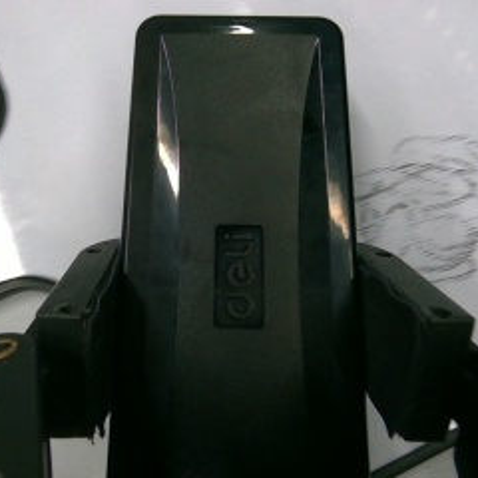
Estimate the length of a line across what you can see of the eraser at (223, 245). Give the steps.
Actual span: about 4.2 cm
Opposite edges: (122, 245), (353, 245)
Span in pixels = 353 - 122 = 231 px
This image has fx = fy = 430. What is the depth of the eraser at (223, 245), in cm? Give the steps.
Distance = focal length * actual span / span in pixels = 430 * 4.2 / 231 = 7.8 cm
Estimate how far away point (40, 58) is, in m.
0.134
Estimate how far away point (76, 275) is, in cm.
7.6
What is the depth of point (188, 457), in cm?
7.0
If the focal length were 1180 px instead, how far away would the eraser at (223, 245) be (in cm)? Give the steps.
Distance = focal length * actual span / span in pixels = 1180 * 4.2 / 231 = 21.5 cm
